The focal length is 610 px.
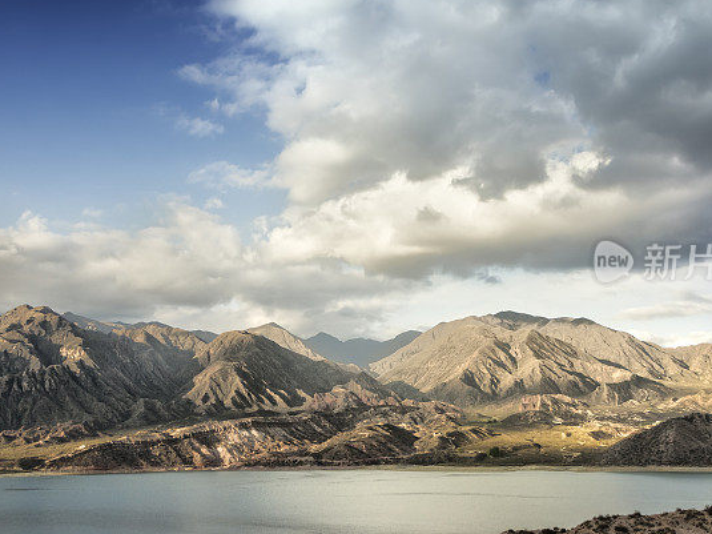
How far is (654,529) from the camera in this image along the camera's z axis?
79110 mm

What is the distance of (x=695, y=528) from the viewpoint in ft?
259

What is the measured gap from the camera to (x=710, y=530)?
7716 centimetres

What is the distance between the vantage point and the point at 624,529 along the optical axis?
78.8 metres
